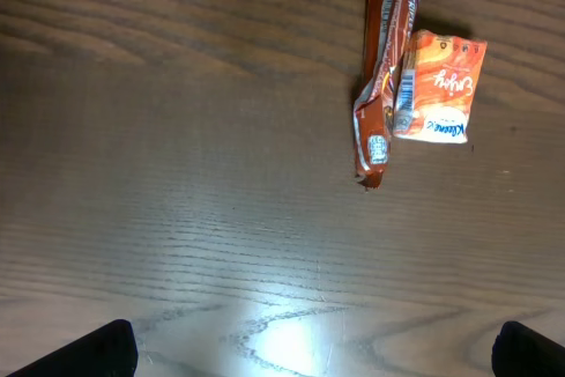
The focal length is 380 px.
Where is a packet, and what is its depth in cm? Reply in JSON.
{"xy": [443, 61], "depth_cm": 25.7}
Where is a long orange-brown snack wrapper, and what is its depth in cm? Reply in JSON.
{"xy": [384, 69], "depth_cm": 24.9}
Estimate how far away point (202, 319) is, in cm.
31.0
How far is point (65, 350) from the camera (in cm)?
7.3
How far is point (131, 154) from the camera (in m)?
0.273
